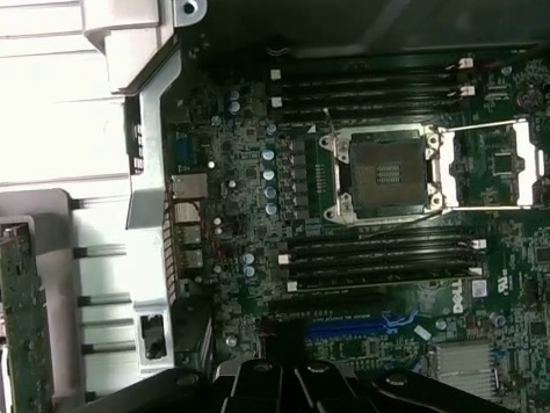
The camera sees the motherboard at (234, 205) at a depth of 35.1 cm.
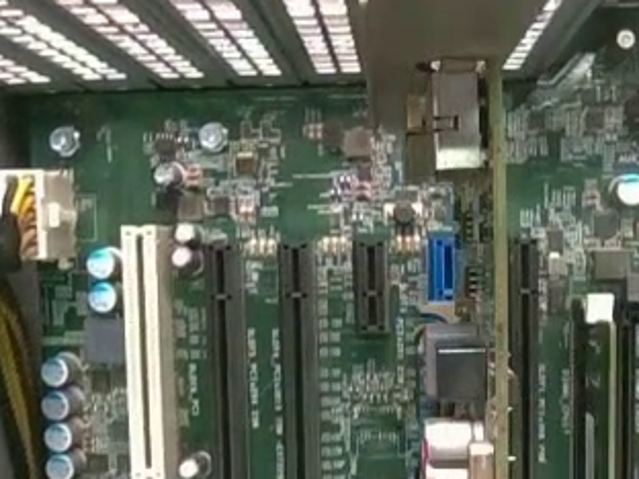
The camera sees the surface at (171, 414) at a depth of 22.5 cm.
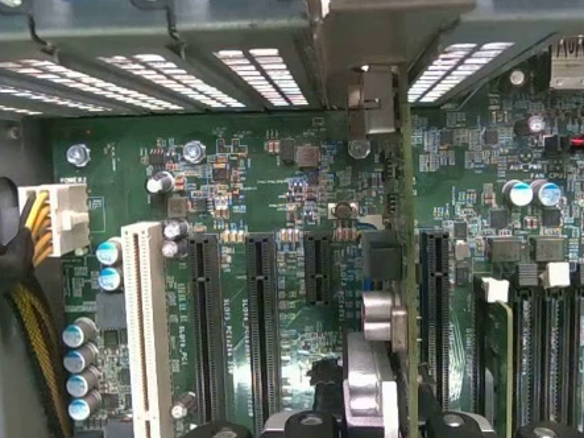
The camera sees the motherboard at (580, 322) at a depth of 17.8 cm.
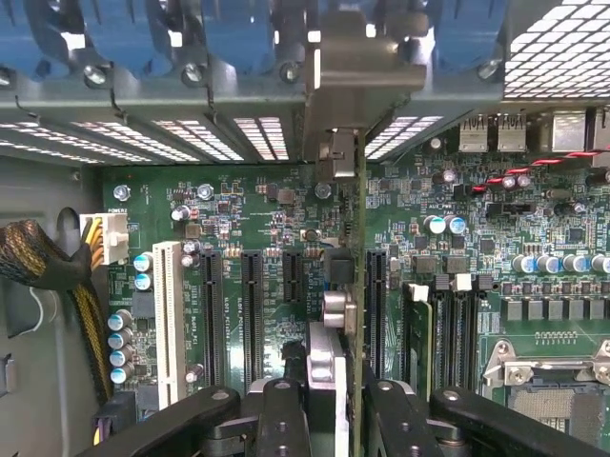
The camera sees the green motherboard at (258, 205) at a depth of 18.9 cm.
